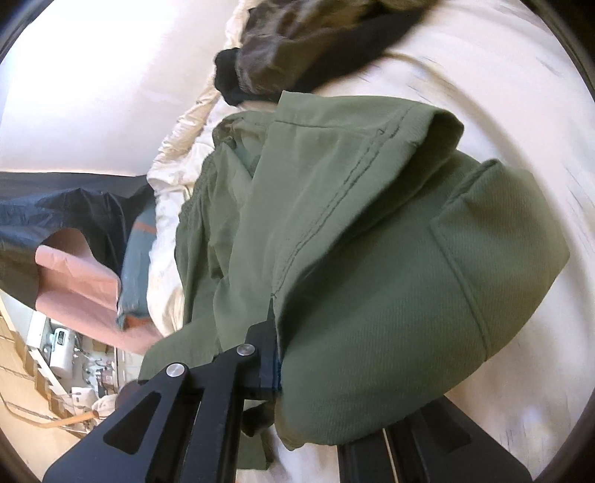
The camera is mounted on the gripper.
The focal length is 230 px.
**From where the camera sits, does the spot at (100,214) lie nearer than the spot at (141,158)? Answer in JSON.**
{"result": true}

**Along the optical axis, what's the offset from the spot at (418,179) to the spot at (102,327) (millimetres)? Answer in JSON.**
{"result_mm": 559}

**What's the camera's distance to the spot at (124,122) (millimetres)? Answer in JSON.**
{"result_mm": 1043}

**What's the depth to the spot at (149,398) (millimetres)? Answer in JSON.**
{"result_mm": 50}

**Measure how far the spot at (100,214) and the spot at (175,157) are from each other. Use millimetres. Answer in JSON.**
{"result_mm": 463}

